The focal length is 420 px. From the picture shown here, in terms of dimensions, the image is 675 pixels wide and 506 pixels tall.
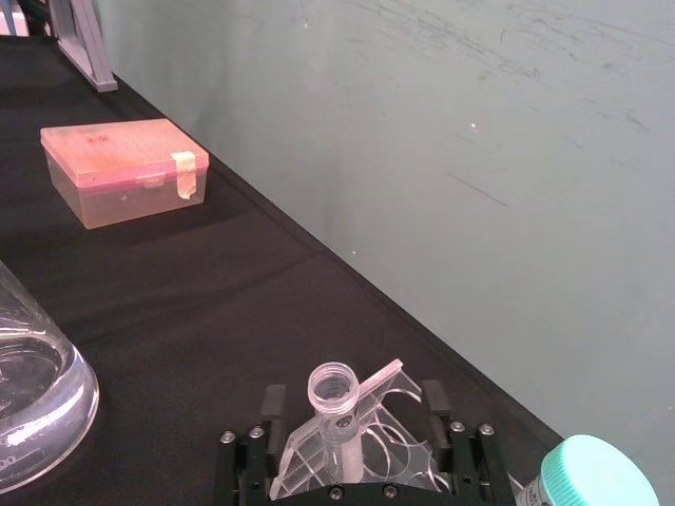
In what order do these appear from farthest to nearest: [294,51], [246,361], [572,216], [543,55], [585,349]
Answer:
[294,51], [585,349], [572,216], [543,55], [246,361]

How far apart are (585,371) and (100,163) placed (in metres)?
0.699

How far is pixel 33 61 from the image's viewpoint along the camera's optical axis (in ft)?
1.871

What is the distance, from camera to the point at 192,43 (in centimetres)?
105.7

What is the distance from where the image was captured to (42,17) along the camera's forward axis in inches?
53.45

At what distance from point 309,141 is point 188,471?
744mm

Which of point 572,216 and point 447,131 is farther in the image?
point 447,131

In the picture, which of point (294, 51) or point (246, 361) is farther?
point (294, 51)

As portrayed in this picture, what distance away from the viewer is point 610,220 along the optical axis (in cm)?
54.5

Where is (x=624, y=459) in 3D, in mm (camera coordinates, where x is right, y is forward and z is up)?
(104, 148, -74)

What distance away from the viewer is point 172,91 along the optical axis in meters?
1.202

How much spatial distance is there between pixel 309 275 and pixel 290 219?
0.082 m

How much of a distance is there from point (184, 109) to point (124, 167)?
0.954m

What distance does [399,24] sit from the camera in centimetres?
66.1

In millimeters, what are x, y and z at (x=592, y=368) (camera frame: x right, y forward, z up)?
(390, 627, -175)

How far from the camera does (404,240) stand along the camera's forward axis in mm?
796

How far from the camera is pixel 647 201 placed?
1.672 feet

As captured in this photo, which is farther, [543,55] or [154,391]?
[543,55]

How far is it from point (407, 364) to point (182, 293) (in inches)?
7.31

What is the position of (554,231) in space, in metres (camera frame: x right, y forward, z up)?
(0.318, 0.601, 0.033)

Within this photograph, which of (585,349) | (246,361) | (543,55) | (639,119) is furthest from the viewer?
(585,349)

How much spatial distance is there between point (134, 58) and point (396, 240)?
1080 mm

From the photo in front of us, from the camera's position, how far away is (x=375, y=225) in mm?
834
